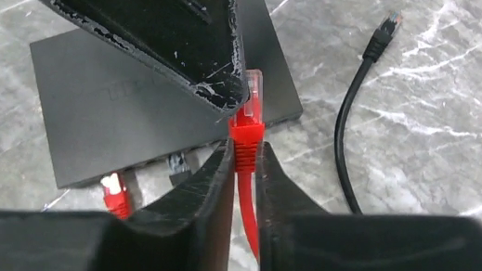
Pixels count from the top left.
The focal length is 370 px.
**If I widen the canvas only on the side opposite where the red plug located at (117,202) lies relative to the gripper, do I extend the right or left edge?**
right

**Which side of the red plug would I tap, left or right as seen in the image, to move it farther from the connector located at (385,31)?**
right

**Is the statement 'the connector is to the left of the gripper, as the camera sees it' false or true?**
false

